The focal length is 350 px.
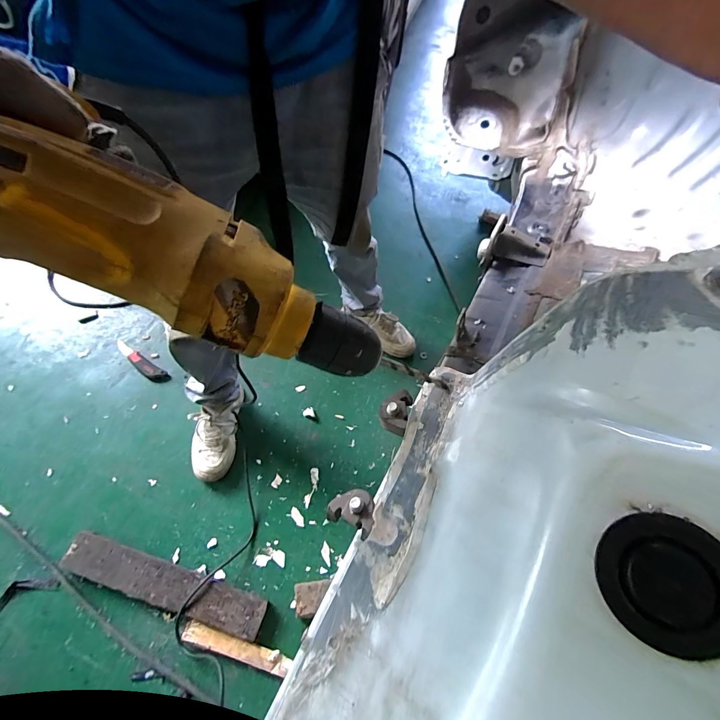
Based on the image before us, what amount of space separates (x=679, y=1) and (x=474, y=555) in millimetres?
278

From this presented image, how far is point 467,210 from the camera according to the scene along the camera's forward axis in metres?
1.48

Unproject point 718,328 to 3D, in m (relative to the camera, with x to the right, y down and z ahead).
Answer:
(0.117, -0.010, 0.113)

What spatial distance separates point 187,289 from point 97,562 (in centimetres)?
93.6

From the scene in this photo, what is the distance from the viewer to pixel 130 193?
0.15 meters

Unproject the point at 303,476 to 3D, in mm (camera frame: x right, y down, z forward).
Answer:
(-148, 306, 908)

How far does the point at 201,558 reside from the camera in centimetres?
80.9

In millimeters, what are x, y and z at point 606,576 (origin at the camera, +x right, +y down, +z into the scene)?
(68, 60, 96)

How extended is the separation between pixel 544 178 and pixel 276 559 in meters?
1.01

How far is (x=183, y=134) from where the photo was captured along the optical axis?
408 mm

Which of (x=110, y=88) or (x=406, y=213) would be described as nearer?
(x=110, y=88)

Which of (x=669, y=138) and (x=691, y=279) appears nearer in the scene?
(x=691, y=279)

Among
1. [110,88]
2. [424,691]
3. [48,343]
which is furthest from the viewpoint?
[48,343]

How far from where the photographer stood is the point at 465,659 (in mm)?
112

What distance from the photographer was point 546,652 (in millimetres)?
97

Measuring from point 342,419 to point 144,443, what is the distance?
1.750 feet

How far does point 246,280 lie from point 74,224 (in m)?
0.07

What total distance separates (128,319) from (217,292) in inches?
45.59

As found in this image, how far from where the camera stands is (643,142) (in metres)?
0.61

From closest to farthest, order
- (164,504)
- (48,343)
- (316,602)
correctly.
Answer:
(316,602), (164,504), (48,343)

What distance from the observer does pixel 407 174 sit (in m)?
1.57

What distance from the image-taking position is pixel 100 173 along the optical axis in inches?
5.94

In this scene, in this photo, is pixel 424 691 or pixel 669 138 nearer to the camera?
pixel 424 691
